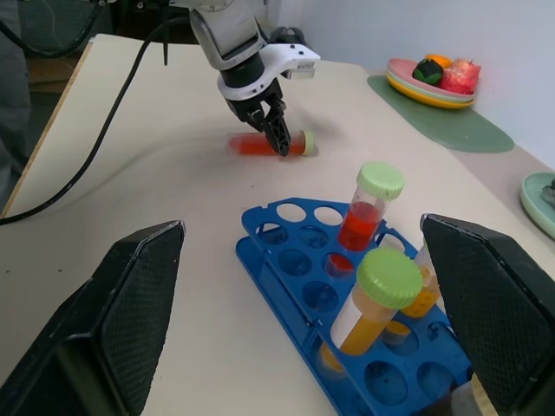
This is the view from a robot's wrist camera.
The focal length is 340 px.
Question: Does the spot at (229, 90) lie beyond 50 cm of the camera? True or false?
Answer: False

